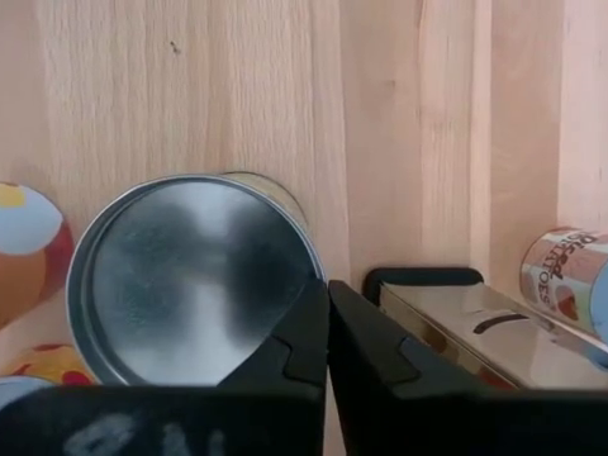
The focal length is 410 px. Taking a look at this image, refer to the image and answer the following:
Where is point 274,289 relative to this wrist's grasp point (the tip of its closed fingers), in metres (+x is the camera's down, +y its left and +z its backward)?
(-0.001, 0.014, -0.006)

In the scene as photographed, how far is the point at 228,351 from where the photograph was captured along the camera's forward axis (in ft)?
0.378

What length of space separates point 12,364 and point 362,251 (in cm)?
19.6

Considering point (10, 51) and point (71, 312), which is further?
point (10, 51)

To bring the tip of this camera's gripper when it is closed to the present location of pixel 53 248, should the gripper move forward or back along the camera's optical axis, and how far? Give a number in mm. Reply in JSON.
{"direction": "forward", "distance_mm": 65}

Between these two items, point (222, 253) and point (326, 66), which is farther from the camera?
point (326, 66)

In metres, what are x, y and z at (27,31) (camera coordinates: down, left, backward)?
(-0.089, 0.125, -0.179)

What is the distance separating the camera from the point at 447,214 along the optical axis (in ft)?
0.879

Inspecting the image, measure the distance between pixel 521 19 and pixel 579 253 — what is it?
0.145m

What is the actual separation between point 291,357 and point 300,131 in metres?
0.154

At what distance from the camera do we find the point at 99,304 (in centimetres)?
11.1

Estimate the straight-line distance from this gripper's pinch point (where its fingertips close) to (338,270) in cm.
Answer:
15.4

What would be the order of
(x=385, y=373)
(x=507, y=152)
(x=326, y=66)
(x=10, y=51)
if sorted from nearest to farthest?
(x=385, y=373)
(x=10, y=51)
(x=326, y=66)
(x=507, y=152)

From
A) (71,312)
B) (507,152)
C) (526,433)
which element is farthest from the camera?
(507,152)

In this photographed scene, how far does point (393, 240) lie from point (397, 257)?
1.2 centimetres

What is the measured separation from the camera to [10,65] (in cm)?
18.0

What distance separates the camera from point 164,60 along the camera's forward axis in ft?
0.621

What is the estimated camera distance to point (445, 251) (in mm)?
271

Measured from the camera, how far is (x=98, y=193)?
0.193m

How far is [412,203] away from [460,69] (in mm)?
86

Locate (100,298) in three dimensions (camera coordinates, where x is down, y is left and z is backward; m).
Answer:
(0.019, 0.056, -0.111)

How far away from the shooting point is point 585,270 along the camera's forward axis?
0.768 ft

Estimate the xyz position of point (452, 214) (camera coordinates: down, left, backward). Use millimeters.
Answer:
(-8, -95, -268)

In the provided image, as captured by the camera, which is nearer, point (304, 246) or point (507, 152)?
point (304, 246)

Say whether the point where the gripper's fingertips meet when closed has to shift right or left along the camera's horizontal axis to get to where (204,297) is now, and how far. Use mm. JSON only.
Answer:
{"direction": "left", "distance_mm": 33}

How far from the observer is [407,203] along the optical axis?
26.3cm

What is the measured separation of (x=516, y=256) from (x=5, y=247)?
283 millimetres
